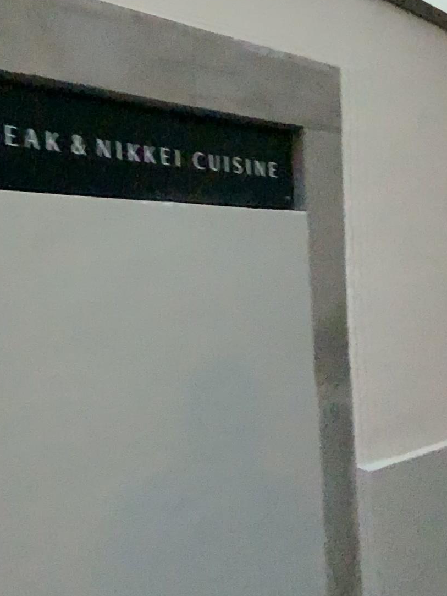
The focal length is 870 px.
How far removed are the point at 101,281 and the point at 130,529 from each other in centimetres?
70

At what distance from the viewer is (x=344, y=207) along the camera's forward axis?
130 inches

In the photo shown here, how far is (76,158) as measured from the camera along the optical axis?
2.40 meters

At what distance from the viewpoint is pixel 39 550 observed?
7.19 feet

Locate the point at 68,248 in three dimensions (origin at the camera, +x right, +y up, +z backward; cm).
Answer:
(-41, 13, -231)

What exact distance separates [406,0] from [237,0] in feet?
4.21

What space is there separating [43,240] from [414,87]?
2235mm

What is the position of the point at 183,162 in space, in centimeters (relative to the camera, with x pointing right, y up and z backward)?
(-12, 42, -272)

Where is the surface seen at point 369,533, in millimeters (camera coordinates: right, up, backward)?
(552, -892, -3325)

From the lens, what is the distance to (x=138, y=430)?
2475 millimetres

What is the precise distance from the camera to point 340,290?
3.27 metres

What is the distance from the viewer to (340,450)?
3.22 metres

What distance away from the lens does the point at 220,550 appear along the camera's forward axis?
107 inches

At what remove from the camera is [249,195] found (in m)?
2.92

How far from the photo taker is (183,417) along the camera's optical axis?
2617 mm
